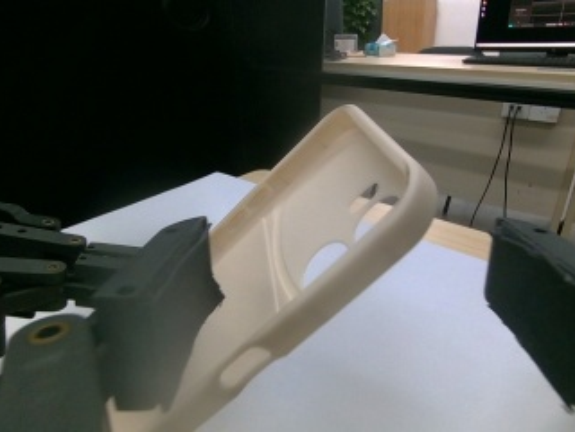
Let me know the depth of the phone case at (329, 216). (Unit: centimeters) Format: JSON
Answer:
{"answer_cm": 15.4}
In terms of depth, which comes first from the camera: point (513, 342) or point (516, 54)? Format: JSON
Answer:
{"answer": "point (513, 342)"}
Give the 3D distance separating point (538, 384) and point (545, 299). (Unit: centimeters) Format: JSON
Answer:
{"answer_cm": 24.7}
If I'm looking through this camera, how far away is point (486, 110)? (Unit: centimeters) Format: JSON
Answer:
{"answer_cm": 134.1}
